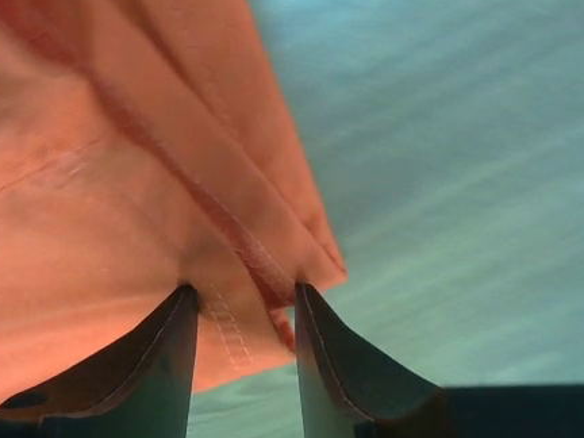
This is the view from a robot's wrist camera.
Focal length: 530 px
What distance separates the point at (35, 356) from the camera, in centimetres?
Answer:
15.2 cm
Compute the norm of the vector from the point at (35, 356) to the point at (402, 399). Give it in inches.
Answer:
4.8 in
